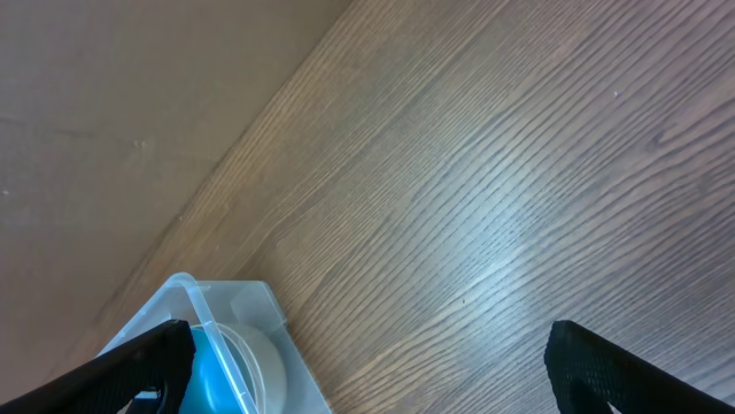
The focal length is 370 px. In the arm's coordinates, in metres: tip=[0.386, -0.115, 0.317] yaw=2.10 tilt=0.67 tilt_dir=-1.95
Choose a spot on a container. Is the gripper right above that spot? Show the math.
Container: pixel (231, 309)
Going straight down, the gripper lands at: (502, 262)
Error right in the image ~ -0.331 m
Error up in the image ~ -0.071 m
Image right, in the arm's axes = (cos(yaw), sin(yaw)) = (cos(2.10), sin(2.10)) = (-0.505, 0.863)
Image up, in the arm's axes = (-sin(yaw), cos(yaw)) = (-0.863, -0.505)
Move = error right * image right + error up * image up = -0.331 * (-0.505, 0.863) + (-0.071) * (-0.863, -0.505) = (0.228, -0.250) m
Goal = tip + move = (0.386, -0.115) + (0.228, -0.250) = (0.614, -0.365) m
Length of the move = sqrt(0.228**2 + (-0.250)**2) = 0.338 m
Lined up (within 0.02 m)? 0.338 >= 0.02, so no
